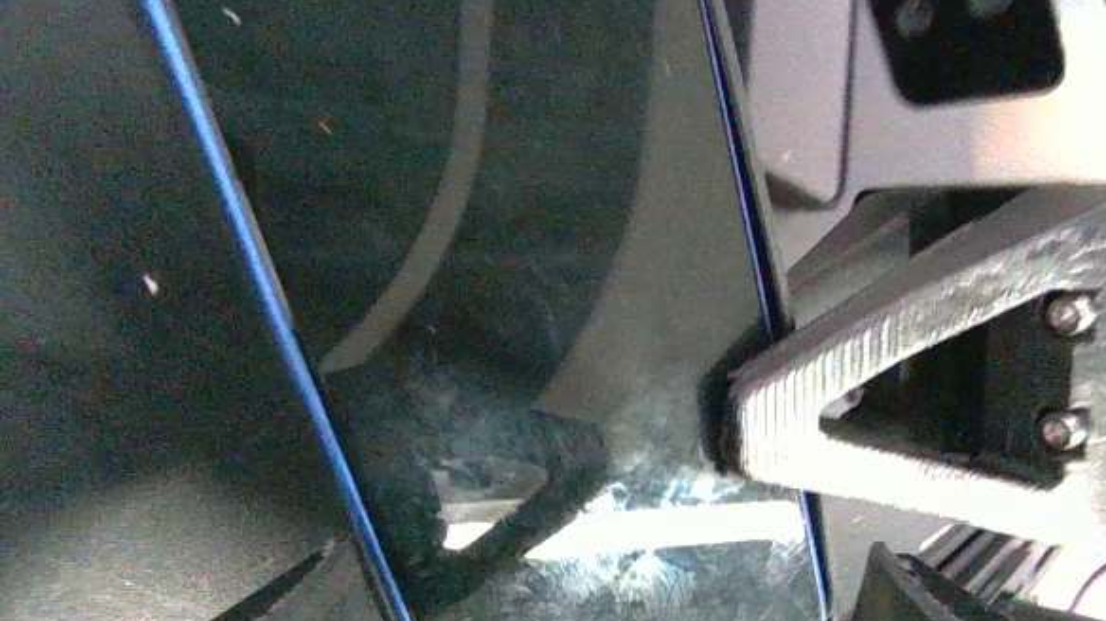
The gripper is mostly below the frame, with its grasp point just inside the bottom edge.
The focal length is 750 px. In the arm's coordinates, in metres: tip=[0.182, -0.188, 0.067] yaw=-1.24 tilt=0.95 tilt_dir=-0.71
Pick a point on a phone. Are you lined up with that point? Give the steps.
Phone: at (464, 84)
Going straight down, the gripper lands at: (544, 571)
Gap right in the image ~ -0.015 m
Gap up in the image ~ 0.063 m
Image right, in the arm's axes = (cos(yaw), sin(yaw)) = (cos(-1.24), sin(-1.24)) = (0.325, -0.946)
Image up, in the arm's axes = (-sin(yaw), cos(yaw)) = (0.946, 0.325)
Move = gap right * image right + gap up * image up = -0.015 * (0.325, -0.946) + 0.063 * (0.946, 0.325) = (0.055, 0.035) m
Goal = tip + move = (0.182, -0.188) + (0.055, 0.035) = (0.237, -0.153) m
Length of the move = sqrt(0.055**2 + 0.035**2) = 0.065 m
Lined up (within 0.02 m)? 0.065 >= 0.02, so no
